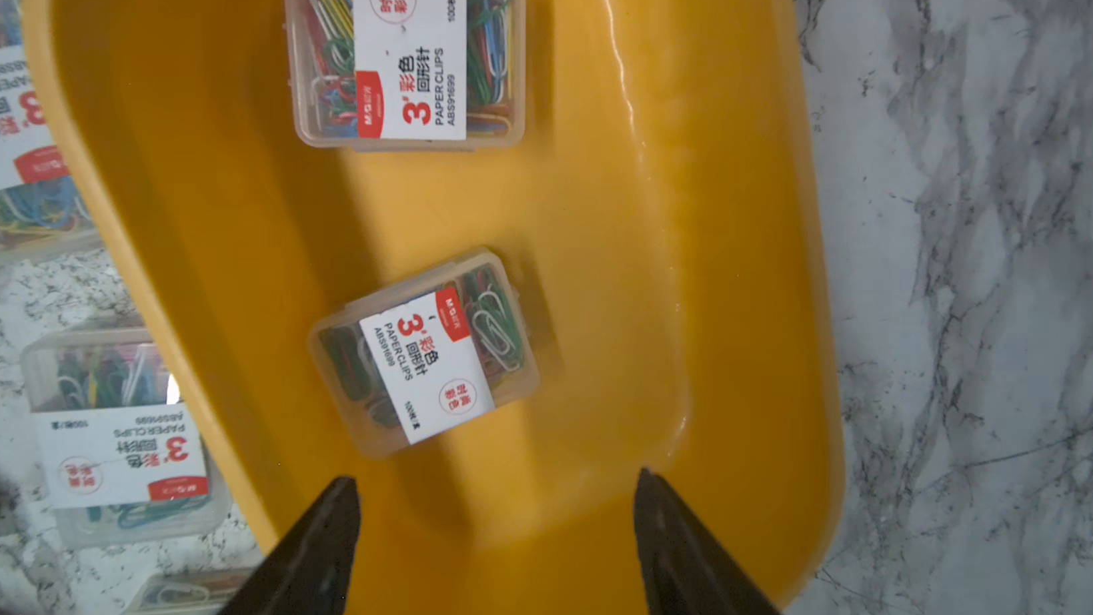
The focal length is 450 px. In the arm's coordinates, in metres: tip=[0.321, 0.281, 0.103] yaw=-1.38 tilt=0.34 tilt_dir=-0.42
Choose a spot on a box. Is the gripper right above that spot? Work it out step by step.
Box: pixel (393, 417)
Where the gripper would land: (465, 374)
Error right in the image ≈ -0.025 m
Error up in the image ≈ -0.014 m
Image right, in the arm's axes = (cos(yaw), sin(yaw)) = (cos(-1.38), sin(-1.38)) = (0.190, -0.982)
Image up, in the arm's axes = (-sin(yaw), cos(yaw)) = (0.982, 0.190)
Move = error right × image right + error up × image up = -0.025 × (0.190, -0.982) + (-0.014) × (0.982, 0.190) = (-0.018, 0.022) m
New position = tip + move = (0.321, 0.281) + (-0.018, 0.022) = (0.303, 0.303) m
Length of the move = √((-0.018)² + 0.022²) = 0.028 m
Lined up (within 0.02 m)? 0.028 ≥ 0.02, so no
